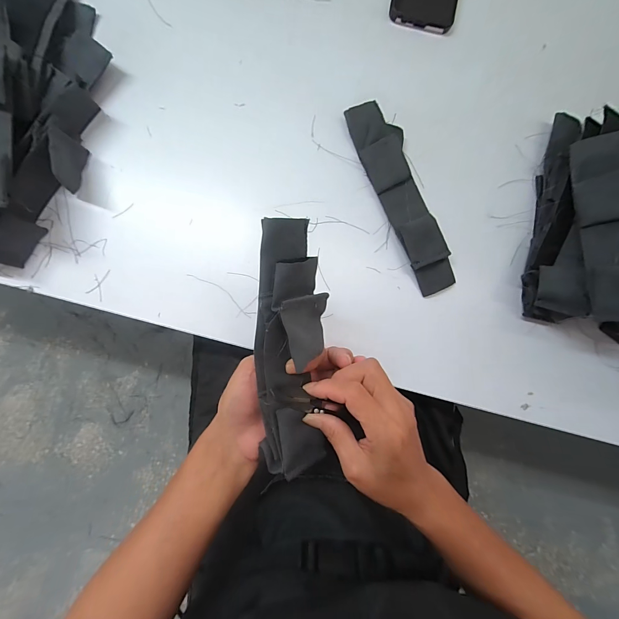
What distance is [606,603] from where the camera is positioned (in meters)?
1.115

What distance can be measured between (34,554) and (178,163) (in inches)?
60.36

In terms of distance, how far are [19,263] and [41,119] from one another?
14.9 centimetres

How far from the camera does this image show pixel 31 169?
0.314 metres

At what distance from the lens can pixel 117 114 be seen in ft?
1.165

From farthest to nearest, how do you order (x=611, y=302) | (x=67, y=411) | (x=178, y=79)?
(x=67, y=411) > (x=178, y=79) > (x=611, y=302)

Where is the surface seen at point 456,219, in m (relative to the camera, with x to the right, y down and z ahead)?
(0.175, -0.108, 0.371)

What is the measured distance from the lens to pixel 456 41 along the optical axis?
39.4 centimetres

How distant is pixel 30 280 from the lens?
0.343 meters

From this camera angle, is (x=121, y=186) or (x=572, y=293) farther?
(x=121, y=186)

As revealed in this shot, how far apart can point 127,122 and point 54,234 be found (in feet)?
0.495

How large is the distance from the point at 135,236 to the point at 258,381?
0.784ft

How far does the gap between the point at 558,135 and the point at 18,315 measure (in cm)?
152.5

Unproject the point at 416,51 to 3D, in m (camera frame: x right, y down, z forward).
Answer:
(0.133, -0.322, 0.388)

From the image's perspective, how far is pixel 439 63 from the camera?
0.394m

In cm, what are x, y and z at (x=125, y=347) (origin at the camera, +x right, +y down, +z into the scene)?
(-65.2, 13.6, 110.1)

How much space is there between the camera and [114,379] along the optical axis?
110.9 cm

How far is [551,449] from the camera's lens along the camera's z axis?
1.060 m

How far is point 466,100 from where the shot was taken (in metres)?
0.394

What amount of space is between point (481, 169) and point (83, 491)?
149.7 centimetres

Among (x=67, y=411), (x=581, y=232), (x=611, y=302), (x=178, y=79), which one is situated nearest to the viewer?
(x=611, y=302)

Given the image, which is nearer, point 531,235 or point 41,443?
point 531,235
